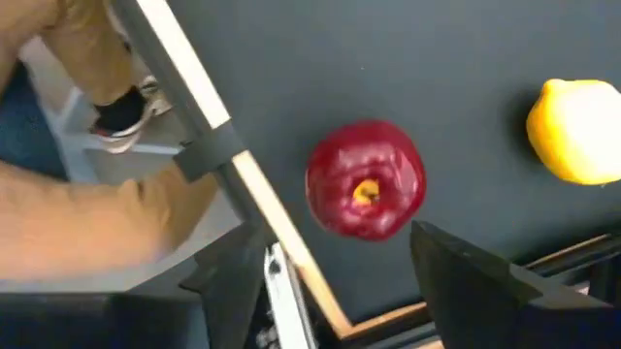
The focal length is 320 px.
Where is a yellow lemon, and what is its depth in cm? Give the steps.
Location: (574, 116)
Edges: (573, 80), (573, 181)
Span in the image = 181 - 80 = 101 px
Physical span ≈ 6.1 cm
Depth = focal length · physical span / span in the image = 320 · 6.1 / 101 = 19.3 cm
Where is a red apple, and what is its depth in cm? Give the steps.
Location: (365, 171)
Edges: (306, 180), (425, 180)
Span in the image = 425 - 306 = 119 px
Physical span ≈ 6.3 cm
Depth = focal length · physical span / span in the image = 320 · 6.3 / 119 = 16.9 cm
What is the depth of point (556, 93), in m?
0.188
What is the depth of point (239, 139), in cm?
23.4
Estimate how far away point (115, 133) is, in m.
0.611
